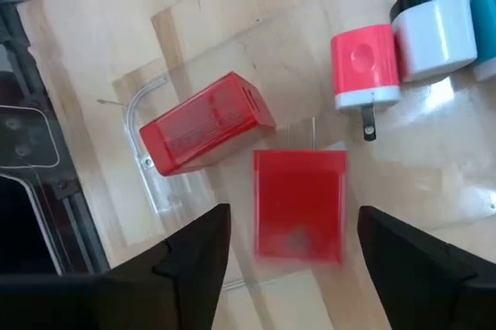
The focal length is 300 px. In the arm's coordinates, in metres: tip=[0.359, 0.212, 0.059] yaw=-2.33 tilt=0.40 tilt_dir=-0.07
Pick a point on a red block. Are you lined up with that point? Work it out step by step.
Red block: pixel (298, 206)
Where the gripper would land: (307, 202)
Gap right in the image ≈ -0.004 m
Gap up in the image ≈ -0.002 m
Image right, in the arm's axes = (cos(yaw), sin(yaw)) = (cos(-2.33), sin(-2.33)) = (-0.688, -0.725)
Image up, in the arm's axes = (-sin(yaw), cos(yaw)) = (0.725, -0.688)
Move = gap right × image right + gap up × image up = -0.004 × (-0.688, -0.725) + (-0.002) × (0.725, -0.688) = (0.001, 0.004) m
Goal = tip + move = (0.359, 0.212) + (0.001, 0.004) = (0.360, 0.216) m
Length of the move = √(0.001² + 0.004²) = 0.004 m
Lined up (within 0.02 m)? 0.004 < 0.02, so yes
